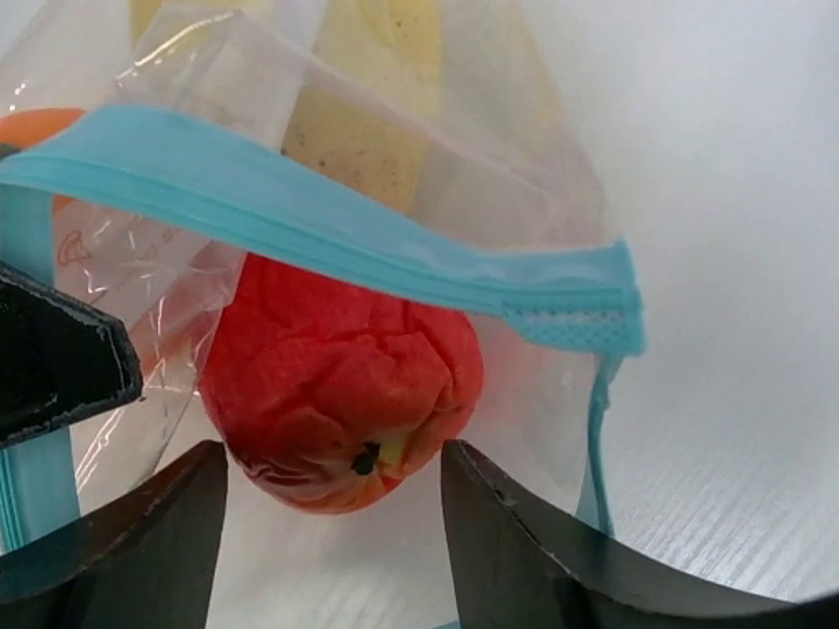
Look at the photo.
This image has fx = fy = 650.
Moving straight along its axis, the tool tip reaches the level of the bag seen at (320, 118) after 96 millimetres.
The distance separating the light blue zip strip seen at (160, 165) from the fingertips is 79 millimetres.
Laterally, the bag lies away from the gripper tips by 4 millimetres to the left.
